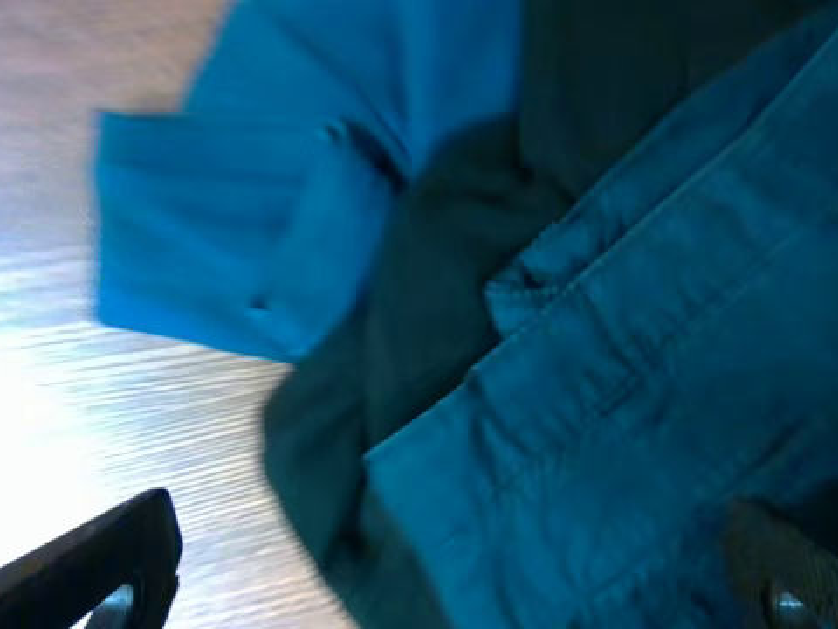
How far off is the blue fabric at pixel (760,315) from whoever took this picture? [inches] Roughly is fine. The depth is 8 in.
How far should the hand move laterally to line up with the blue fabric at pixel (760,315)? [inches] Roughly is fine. I'd say 4 in right.
